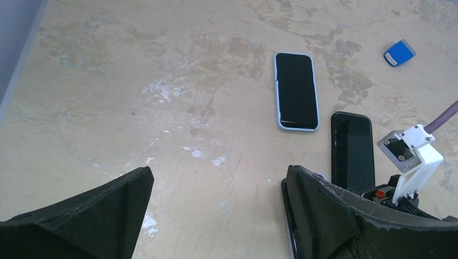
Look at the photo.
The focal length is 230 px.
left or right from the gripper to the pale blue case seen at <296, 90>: Right.
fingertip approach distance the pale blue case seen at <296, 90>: 9.9in.
